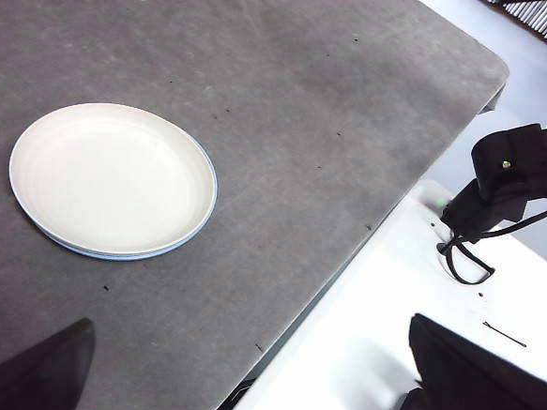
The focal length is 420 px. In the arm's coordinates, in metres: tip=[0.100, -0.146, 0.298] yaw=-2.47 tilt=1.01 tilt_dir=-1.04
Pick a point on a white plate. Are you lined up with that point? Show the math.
White plate: at (111, 179)
Going straight down, the gripper lands: below the image
Offset right in the image: about -0.104 m
Offset up in the image: about 0.278 m
Image right, in the arm's axes = (cos(yaw), sin(yaw)) = (cos(-2.47), sin(-2.47)) = (-0.783, -0.622)
Image up, in the arm's axes = (-sin(yaw), cos(yaw)) = (0.622, -0.783)
Move = offset right * image right + offset up * image up = -0.104 * (-0.783, -0.622) + 0.278 * (0.622, -0.783) = (0.254, -0.153) m
New position = tip + move = (0.100, -0.146) + (0.254, -0.153) = (0.354, -0.299) m
Distance to move = sqrt(0.254^2 + (-0.153)^2) = 0.297 m
Lined up (within 0.02 m)? 0.297 >= 0.02, so no
